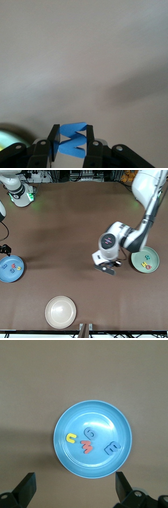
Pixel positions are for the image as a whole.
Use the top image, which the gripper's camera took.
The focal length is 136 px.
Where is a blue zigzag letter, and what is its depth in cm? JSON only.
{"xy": [72, 139], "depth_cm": 14.5}
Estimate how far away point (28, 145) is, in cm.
28.0
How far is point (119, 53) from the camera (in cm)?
22.6
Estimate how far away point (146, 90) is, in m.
0.23
